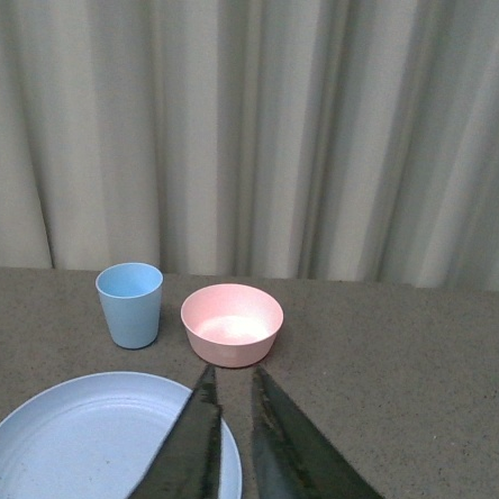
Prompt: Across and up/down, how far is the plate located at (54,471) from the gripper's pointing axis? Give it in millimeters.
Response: Left 123 millimeters and down 272 millimeters.

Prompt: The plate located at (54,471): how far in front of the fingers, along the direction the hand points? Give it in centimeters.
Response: 17.3 centimeters.

